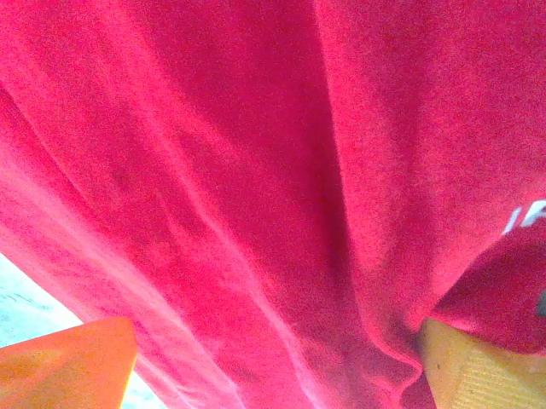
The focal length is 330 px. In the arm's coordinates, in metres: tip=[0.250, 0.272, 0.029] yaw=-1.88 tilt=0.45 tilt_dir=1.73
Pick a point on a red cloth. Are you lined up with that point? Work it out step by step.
Red cloth: at (275, 182)
Going straight down, the gripper lands at: (291, 302)
Gap right in the image ≈ -0.007 m
Gap up in the image ≈ 0.036 m
Image right, in the arm's axes = (cos(yaw), sin(yaw)) = (cos(-1.88), sin(-1.88)) = (-0.304, -0.953)
Image up, in the arm's axes = (-sin(yaw), cos(yaw)) = (0.953, -0.304)
Move = gap right × image right + gap up × image up = -0.007 × (-0.304, -0.953) + 0.036 × (0.953, -0.304) = (0.036, -0.004) m
New position = tip + move = (0.250, 0.272) + (0.036, -0.004) = (0.286, 0.268) m
Length of the move = √(0.036² + (-0.004)²) = 0.036 m
Lined up (within 0.02 m)? 0.036 ≥ 0.02, so no
